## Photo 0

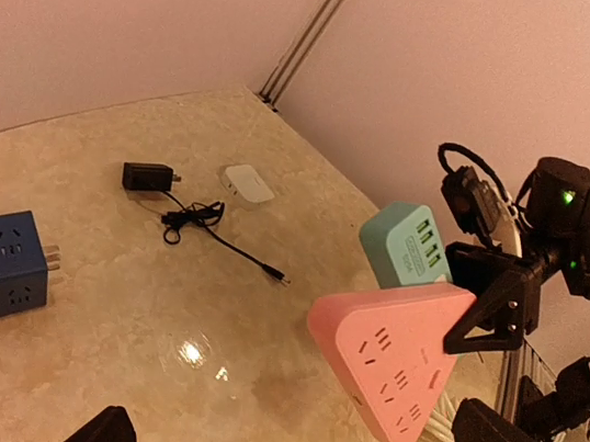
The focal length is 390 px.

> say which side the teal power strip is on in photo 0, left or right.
right
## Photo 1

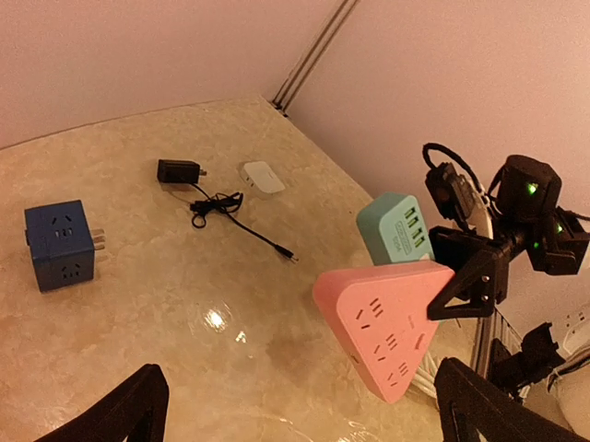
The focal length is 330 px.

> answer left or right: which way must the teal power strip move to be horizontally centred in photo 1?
left
